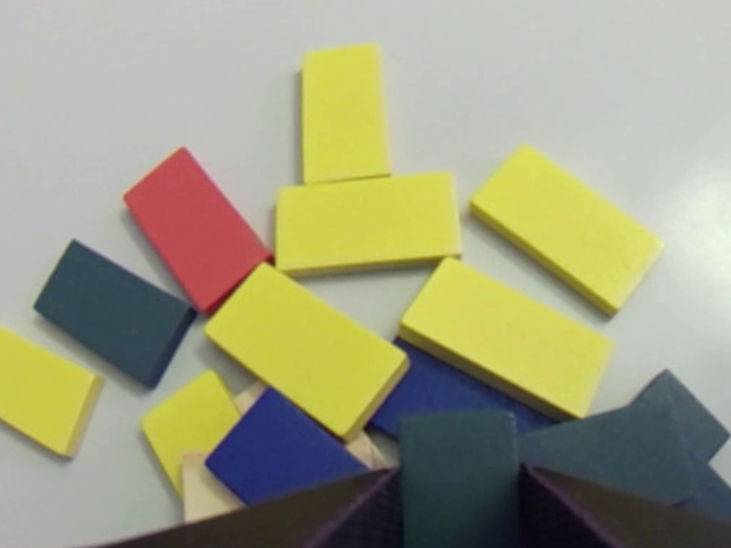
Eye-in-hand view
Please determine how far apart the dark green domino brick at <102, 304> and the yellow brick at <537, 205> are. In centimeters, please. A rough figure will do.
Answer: 11 cm
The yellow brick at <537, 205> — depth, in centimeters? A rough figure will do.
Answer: 14 cm
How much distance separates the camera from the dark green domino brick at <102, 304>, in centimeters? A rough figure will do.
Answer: 14 cm
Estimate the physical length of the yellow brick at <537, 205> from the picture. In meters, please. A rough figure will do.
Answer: 0.04 m
